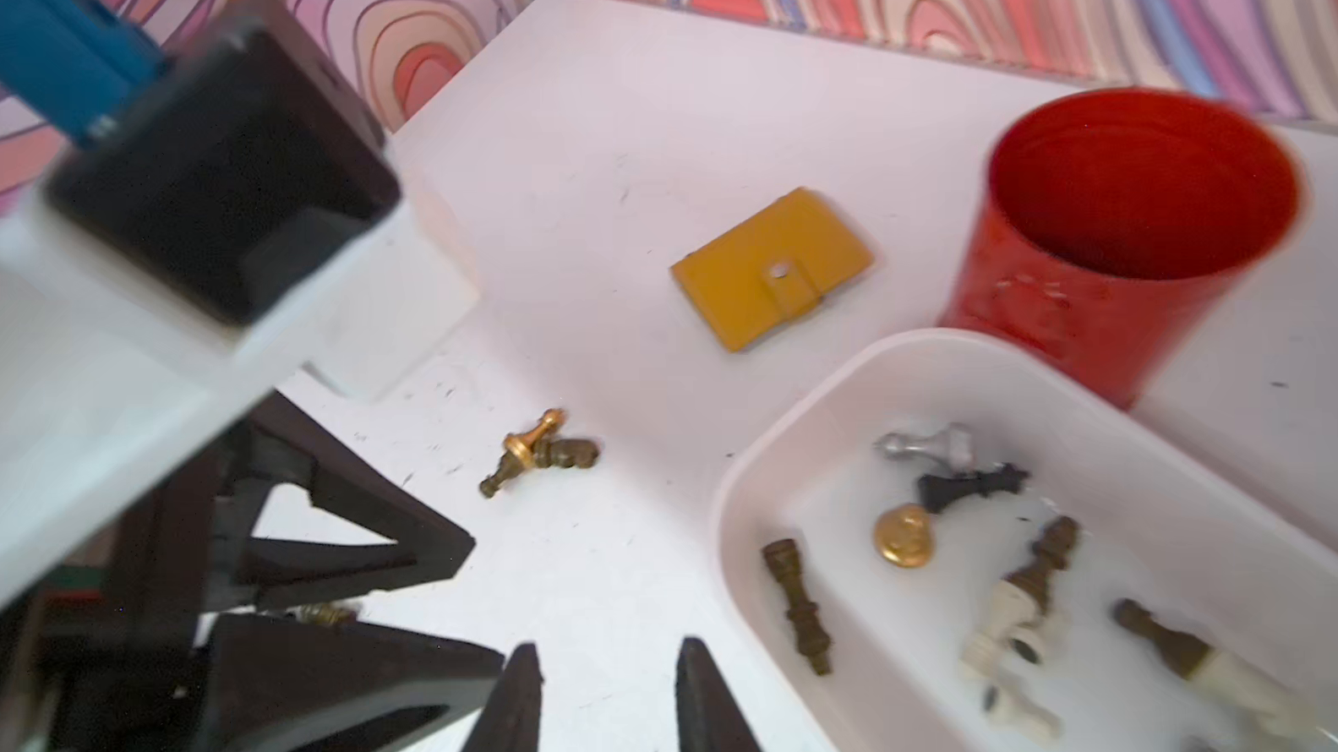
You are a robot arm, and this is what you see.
To approach the red cup, should a gripper at the image's centre head left or right in the picture?
(A) right
(B) left

(A)

To place a cup beside the yellow wallet on the side away from the red cup, should it go left or right of the yellow wallet in the image?
(A) right
(B) left

(B)

